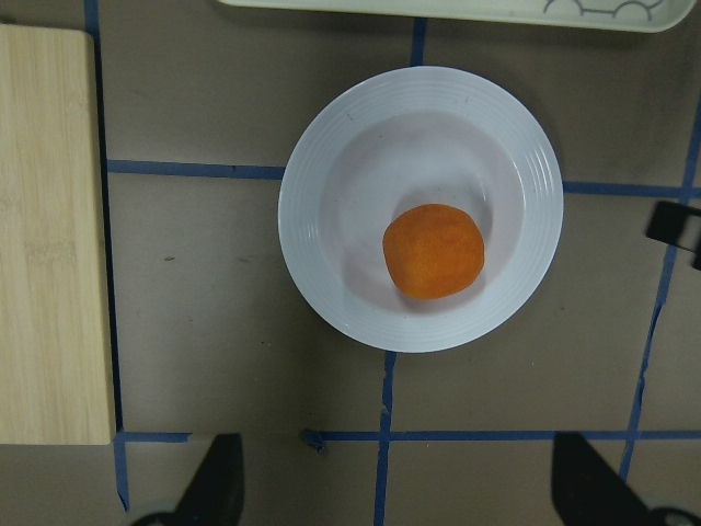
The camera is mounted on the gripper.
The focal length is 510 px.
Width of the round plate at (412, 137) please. 22.3 cm
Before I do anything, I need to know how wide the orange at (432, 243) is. 7.2 cm
